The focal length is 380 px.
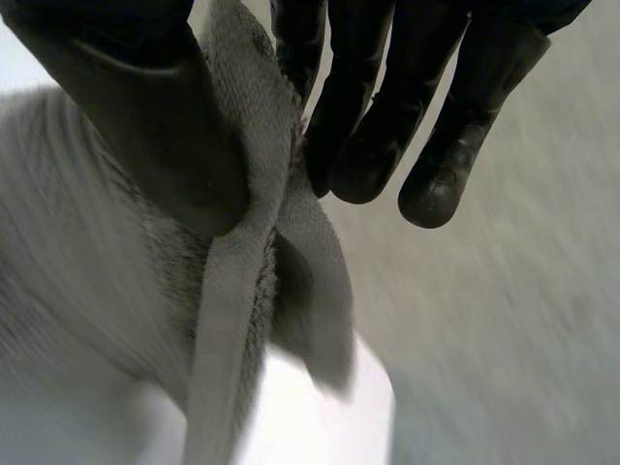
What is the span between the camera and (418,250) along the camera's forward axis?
551mm

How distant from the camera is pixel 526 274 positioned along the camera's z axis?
0.518 metres

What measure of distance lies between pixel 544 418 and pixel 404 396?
201mm

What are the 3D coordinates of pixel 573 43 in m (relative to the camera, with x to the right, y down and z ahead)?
(0.315, -0.220, 0.446)

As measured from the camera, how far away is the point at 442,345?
574 millimetres

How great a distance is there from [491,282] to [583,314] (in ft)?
0.402

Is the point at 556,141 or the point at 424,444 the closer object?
the point at 556,141

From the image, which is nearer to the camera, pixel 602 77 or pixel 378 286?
pixel 602 77

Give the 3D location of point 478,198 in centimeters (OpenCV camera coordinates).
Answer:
(23.1, -4.2, 51.4)

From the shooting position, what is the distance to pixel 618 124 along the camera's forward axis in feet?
1.482

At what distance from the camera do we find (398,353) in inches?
23.41

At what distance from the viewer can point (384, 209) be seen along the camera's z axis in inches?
21.70

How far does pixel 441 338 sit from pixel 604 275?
0.227m

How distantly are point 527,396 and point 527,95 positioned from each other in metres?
0.424

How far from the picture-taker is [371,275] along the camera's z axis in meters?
0.578

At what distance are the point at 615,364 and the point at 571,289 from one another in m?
0.122

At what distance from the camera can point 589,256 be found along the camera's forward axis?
19.35 inches

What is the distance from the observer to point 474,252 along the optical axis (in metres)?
0.531

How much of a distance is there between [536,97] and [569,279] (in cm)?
24.3

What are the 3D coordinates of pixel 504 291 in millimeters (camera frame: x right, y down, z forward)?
(277, 87, 531)
